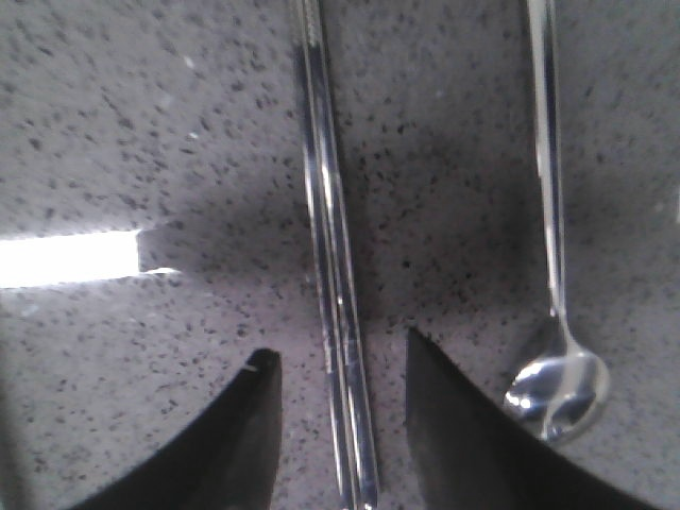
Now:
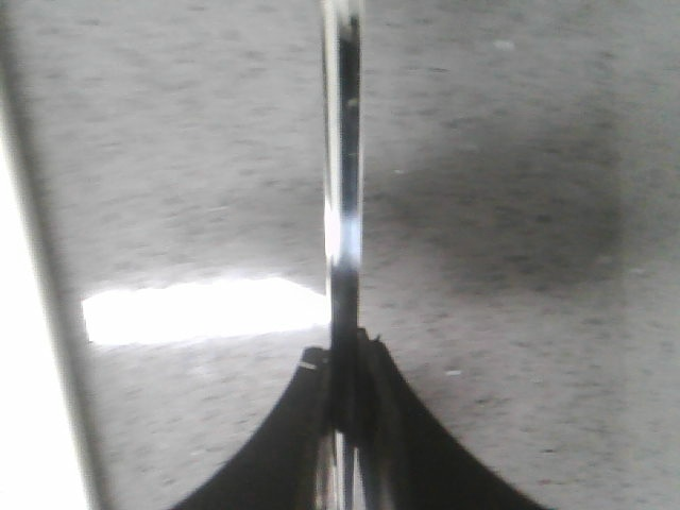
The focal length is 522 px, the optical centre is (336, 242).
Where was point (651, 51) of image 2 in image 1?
out of view
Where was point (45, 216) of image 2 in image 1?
out of view
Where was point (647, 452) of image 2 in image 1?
[666, 417]
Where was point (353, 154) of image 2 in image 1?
moved
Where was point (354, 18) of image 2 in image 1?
moved
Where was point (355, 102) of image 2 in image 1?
moved
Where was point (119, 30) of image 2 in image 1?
out of view
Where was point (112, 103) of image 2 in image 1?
out of view
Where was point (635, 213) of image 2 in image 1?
out of view
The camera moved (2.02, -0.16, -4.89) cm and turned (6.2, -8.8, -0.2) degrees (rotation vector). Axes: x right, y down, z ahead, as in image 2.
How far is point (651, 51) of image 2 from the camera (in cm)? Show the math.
Match in image 1: out of view, so can't triangulate
Estimated depth ≈ 18.6 cm
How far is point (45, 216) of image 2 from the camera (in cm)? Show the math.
Match in image 1: out of view, so can't triangulate
Estimated depth ≈ 20.4 cm
